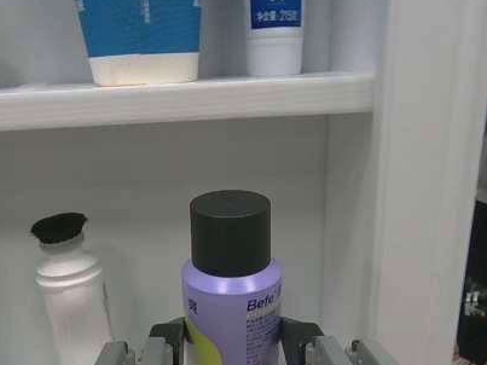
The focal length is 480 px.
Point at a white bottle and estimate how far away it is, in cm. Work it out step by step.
Pixel: (69, 293)
Edge pixels: (43, 307), (105, 290)
Apparent size = sqrt((105 - 43)^2 + (307 - 290)^2) = 64 px
Physical size: about 3.8 cm
Distance = focal length * physical size / apparent size = 480 * 3.8 / 64 = 28.5 cm
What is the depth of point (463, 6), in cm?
19.9
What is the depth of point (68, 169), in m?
0.328
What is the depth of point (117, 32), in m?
0.231
